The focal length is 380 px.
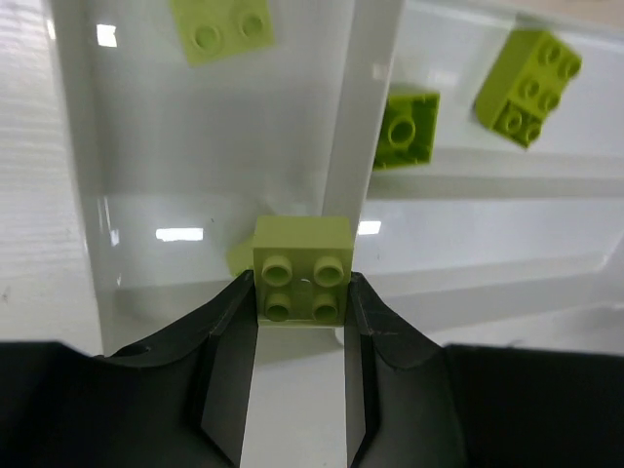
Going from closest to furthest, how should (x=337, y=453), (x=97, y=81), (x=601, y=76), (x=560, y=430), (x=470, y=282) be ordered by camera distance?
1. (x=560, y=430)
2. (x=97, y=81)
3. (x=601, y=76)
4. (x=470, y=282)
5. (x=337, y=453)

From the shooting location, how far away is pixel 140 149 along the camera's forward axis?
15.4 centimetres

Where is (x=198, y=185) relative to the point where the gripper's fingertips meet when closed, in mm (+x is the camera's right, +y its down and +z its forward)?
(-44, -40, 20)

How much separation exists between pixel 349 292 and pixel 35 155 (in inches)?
5.08

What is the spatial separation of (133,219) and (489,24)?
7.32 inches

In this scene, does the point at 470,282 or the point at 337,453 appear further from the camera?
the point at 337,453

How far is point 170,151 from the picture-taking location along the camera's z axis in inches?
6.24

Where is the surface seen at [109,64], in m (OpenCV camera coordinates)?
(-0.073, -0.062, 0.136)

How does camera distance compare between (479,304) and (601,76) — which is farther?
(479,304)

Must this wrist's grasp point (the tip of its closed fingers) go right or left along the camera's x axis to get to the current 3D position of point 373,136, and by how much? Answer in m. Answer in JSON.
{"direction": "right", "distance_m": 0.030}

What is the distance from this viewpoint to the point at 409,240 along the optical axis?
0.226 meters

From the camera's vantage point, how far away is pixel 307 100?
167 millimetres

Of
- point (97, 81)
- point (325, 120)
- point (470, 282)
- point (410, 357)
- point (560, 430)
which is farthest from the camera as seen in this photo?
point (470, 282)

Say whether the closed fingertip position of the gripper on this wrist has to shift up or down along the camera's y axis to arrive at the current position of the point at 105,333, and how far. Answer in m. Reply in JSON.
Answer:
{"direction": "down", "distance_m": 0.023}

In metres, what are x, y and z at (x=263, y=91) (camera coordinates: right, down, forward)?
(-0.020, -0.061, 0.159)

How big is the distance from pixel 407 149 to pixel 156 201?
0.369 ft

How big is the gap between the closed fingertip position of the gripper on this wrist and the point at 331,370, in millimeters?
138

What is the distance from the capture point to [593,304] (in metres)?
0.274

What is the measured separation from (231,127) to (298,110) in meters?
0.030

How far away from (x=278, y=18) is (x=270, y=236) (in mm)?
89

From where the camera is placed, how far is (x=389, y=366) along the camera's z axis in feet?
0.193

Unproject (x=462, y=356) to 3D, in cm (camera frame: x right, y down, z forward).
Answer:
(1.5, 1.2, 3.8)

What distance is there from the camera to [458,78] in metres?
0.185

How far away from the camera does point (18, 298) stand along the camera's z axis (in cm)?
16.8

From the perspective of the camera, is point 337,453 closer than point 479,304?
No

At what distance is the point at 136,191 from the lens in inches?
6.35

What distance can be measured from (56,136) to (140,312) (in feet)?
0.288
